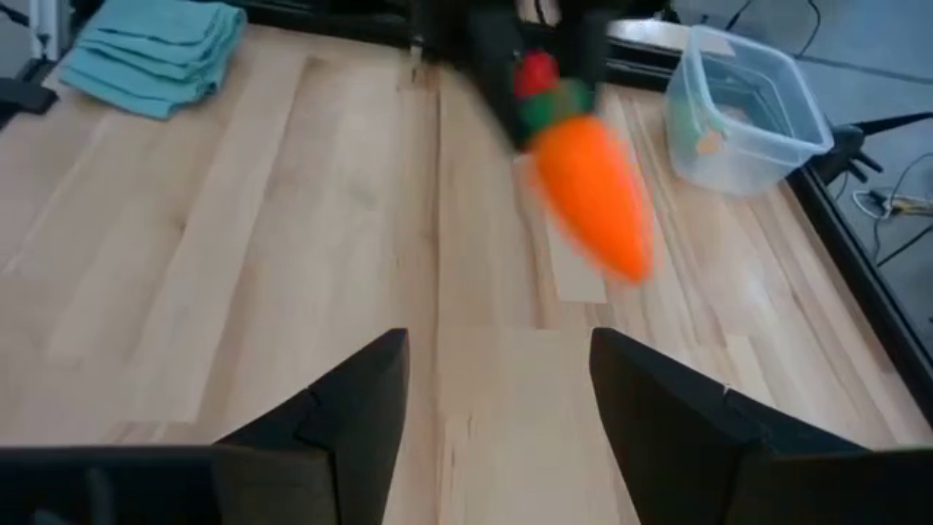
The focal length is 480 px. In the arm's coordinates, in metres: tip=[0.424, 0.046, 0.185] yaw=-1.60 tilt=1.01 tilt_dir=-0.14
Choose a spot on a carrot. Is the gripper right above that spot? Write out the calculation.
Carrot: at (588, 174)
Spot straight below the gripper: (417, 508)
Error right in the image ≈ 0.038 m
Error up in the image ≈ 0.081 m
Image right, in the arm's axes = (cos(yaw), sin(yaw)) = (cos(-1.60), sin(-1.60)) = (-0.029, -1.000)
Image up, in the arm's axes = (-sin(yaw), cos(yaw)) = (1.000, -0.029)
Move = error right × image right + error up × image up = 0.038 × (-0.029, -1.000) + 0.081 × (1.000, -0.029) = (0.080, -0.040) m
Goal = tip + move = (0.424, 0.046) + (0.080, -0.040) = (0.504, 0.006) m
Length of the move = √(0.080² + (-0.040)²) = 0.089 m
Lined up (within 0.02 m)? 0.089 ≥ 0.02, so no
